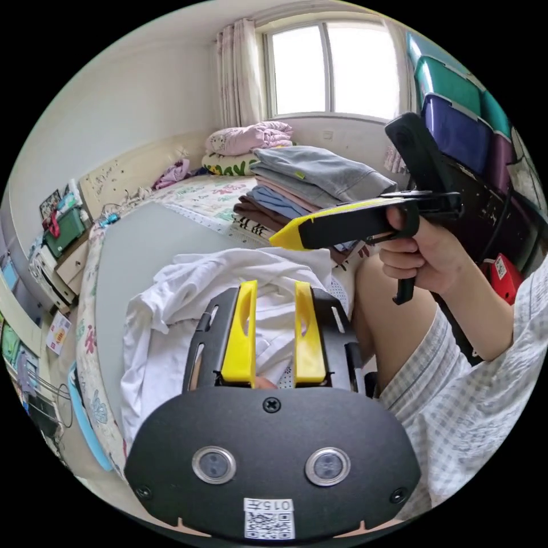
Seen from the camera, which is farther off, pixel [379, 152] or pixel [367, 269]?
Pixel [379, 152].
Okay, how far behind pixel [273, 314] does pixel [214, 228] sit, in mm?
Approximately 269 millimeters.
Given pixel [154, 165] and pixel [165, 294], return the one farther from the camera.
Pixel [154, 165].
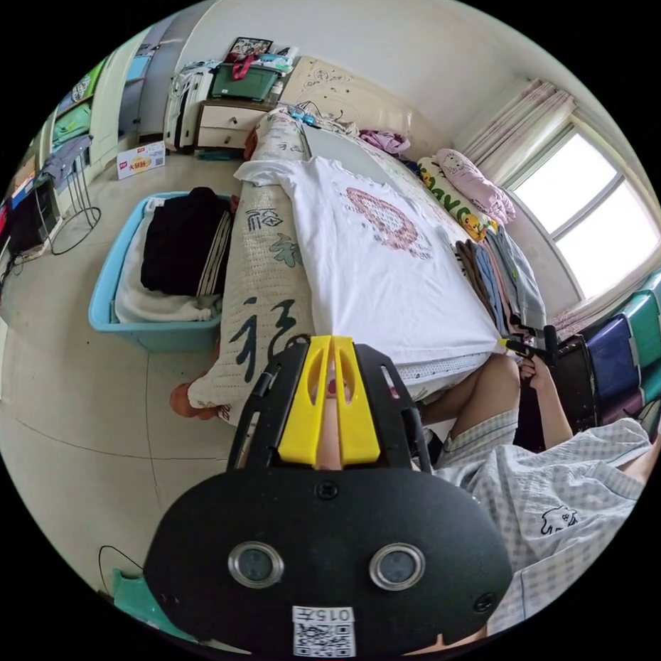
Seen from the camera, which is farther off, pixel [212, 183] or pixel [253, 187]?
Pixel [212, 183].
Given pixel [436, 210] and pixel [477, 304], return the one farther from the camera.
Pixel [436, 210].
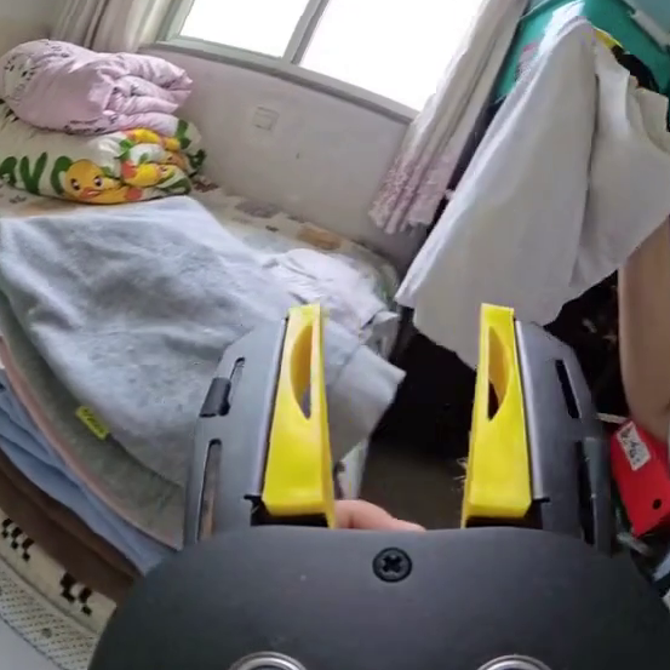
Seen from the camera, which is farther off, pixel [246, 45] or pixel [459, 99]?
Pixel [246, 45].
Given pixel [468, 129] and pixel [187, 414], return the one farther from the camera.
Pixel [468, 129].
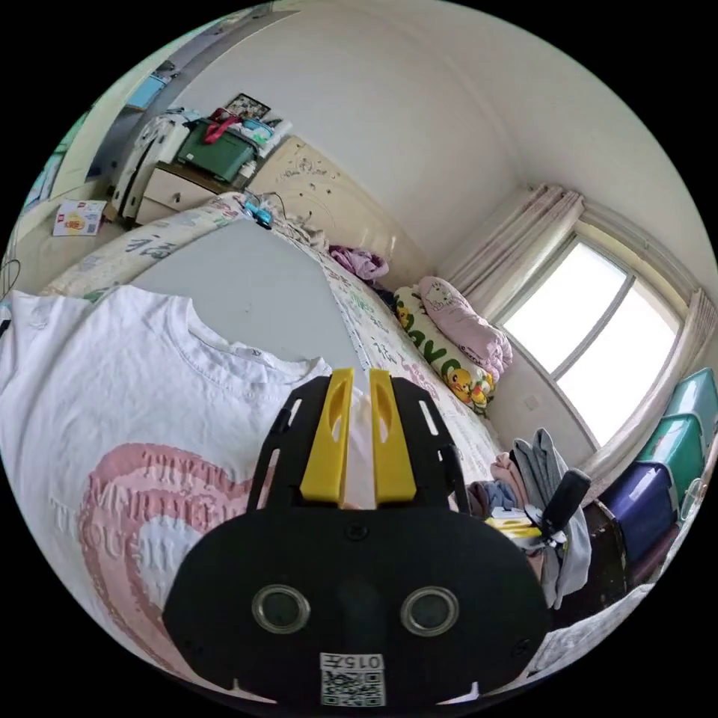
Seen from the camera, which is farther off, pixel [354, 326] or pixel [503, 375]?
Pixel [503, 375].
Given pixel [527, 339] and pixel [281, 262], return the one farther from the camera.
Pixel [527, 339].
